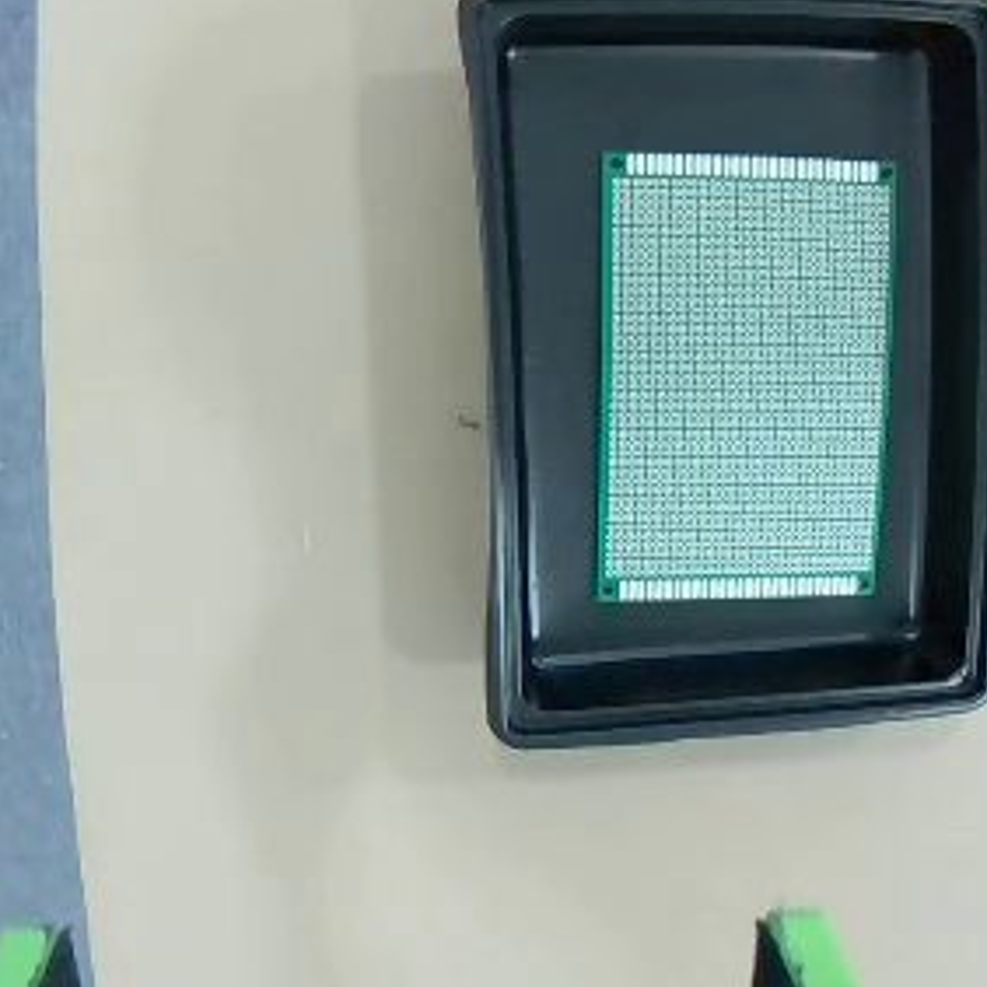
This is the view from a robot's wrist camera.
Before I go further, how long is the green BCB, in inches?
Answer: Approximately 4.7 inches.
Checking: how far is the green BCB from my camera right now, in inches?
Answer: About 12.8 inches.
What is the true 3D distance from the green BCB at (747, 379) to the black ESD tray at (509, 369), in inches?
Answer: approx 2.9 inches
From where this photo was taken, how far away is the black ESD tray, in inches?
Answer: 11.5 inches, roughly.
